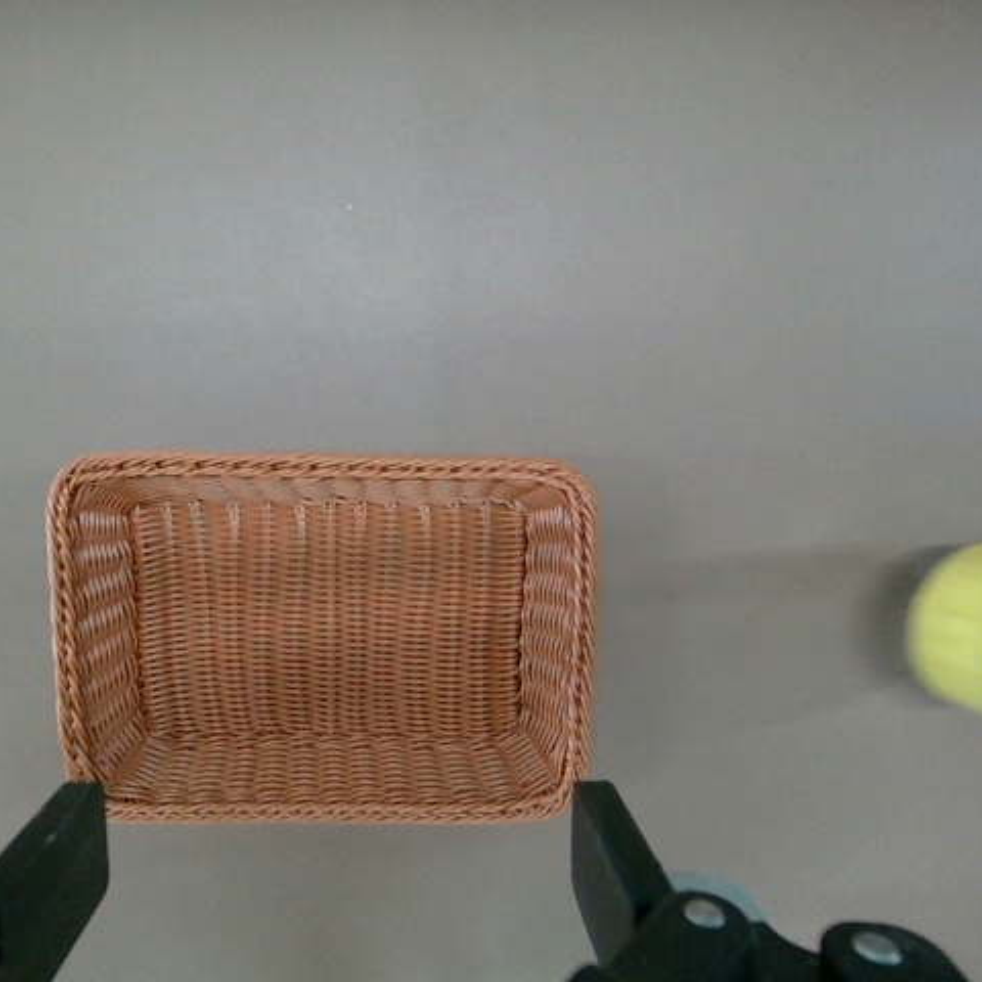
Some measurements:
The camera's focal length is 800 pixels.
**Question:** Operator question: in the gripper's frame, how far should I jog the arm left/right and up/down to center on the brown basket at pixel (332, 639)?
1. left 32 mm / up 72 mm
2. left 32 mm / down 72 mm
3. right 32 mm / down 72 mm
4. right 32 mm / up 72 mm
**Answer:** 2

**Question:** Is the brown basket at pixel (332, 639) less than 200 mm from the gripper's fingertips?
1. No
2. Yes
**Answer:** 1

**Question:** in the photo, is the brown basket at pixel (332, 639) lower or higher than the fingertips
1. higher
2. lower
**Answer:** 1

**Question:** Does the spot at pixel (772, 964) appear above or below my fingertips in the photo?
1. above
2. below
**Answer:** 2

